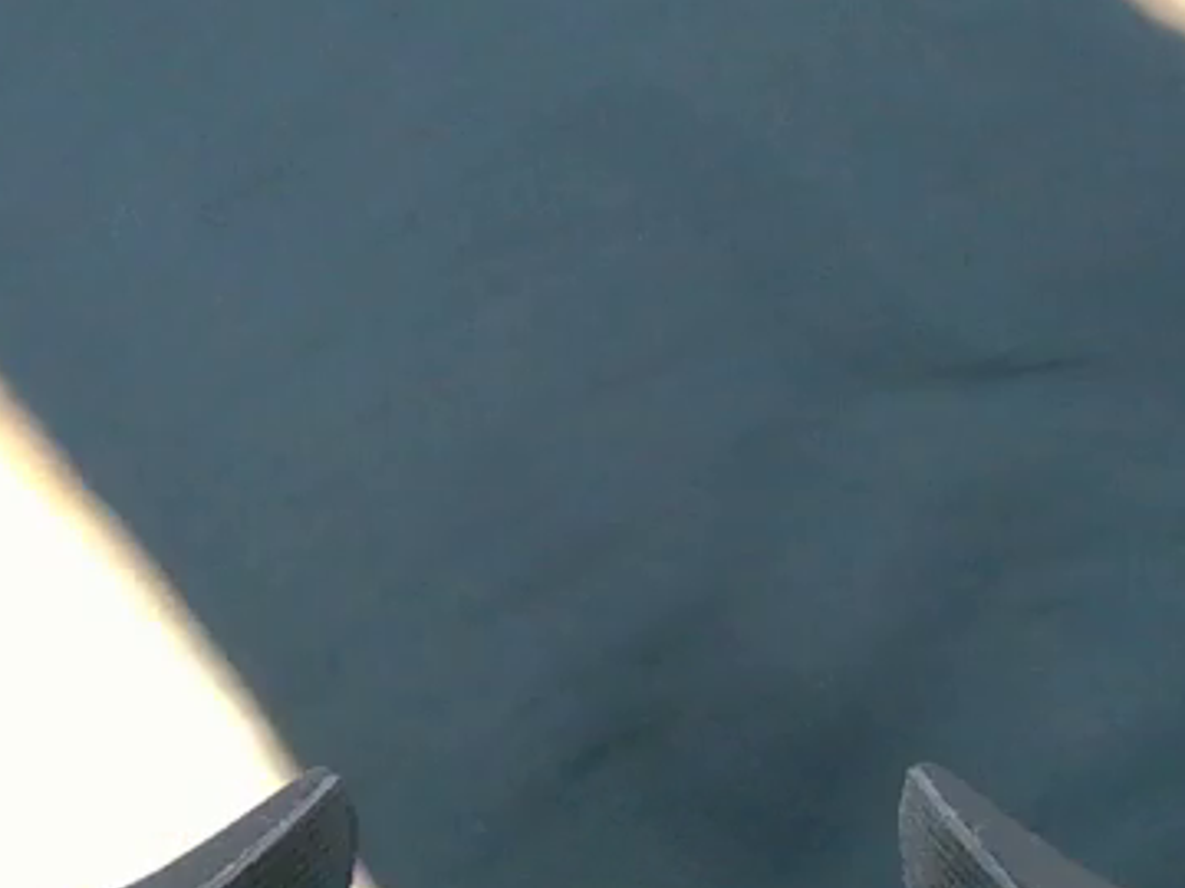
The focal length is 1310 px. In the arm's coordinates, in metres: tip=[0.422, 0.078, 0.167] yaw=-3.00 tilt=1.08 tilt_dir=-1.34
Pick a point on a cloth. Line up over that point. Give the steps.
Cloth: pixel (857, 425)
Going straight down, the gripper lands at: (761, 839)
Offset right in the image ≈ 0.024 m
Offset up in the image ≈ 0.092 m
Image right, in the arm's axes = (cos(yaw), sin(yaw)) = (cos(-3.00), sin(-3.00)) = (-0.990, -0.141)
Image up, in the arm's axes = (-sin(yaw), cos(yaw)) = (0.141, -0.990)
Move = offset right × image right + offset up × image up = 0.024 × (-0.990, -0.141) + 0.092 × (0.141, -0.990) = (-0.011, -0.094) m
Target = tip + move = (0.422, 0.078) + (-0.011, -0.094) = (0.411, -0.016) m
Distance to move = √((-0.011)² + (-0.094)²) = 0.095 m
Already lined up (within 0.02 m)? 0.095 ≥ 0.02, so no
